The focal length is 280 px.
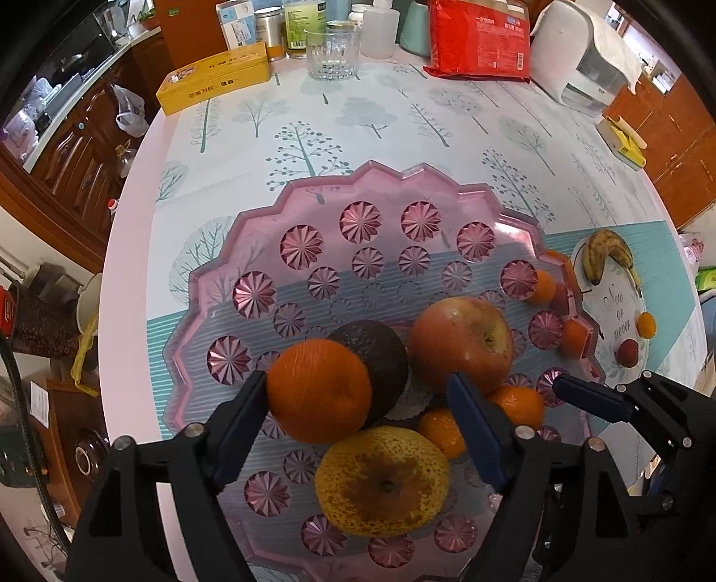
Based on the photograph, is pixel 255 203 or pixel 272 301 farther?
pixel 255 203

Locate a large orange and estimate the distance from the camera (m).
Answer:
(320, 389), 0.105 m

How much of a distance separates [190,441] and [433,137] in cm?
35.1

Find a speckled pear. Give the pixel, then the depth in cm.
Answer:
(381,483), 10.8 cm

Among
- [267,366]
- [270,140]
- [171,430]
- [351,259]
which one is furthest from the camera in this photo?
[270,140]

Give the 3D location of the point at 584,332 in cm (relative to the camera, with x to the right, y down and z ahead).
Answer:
(16.2, 2.0, 14.5)

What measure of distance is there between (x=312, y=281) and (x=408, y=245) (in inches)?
2.86

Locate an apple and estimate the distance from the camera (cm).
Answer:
(461,340), 14.2 cm

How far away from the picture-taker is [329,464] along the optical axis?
0.394 ft

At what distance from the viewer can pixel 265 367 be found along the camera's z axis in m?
0.166

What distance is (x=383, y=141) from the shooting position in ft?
0.875

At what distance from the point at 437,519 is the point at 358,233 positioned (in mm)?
204

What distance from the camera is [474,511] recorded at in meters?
0.133

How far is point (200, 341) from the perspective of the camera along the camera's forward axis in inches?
5.47

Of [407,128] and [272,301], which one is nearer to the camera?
[272,301]

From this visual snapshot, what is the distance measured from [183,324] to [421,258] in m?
0.164

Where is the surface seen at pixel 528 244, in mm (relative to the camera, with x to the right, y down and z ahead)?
(123, -42, 165)

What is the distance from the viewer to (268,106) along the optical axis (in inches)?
11.14

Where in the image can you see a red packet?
[476, 38]

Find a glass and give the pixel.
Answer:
(332, 51)

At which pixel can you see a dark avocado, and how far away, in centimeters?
[381, 353], 15.0 centimeters

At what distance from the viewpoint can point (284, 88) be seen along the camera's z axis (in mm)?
299

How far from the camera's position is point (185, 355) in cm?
13.1
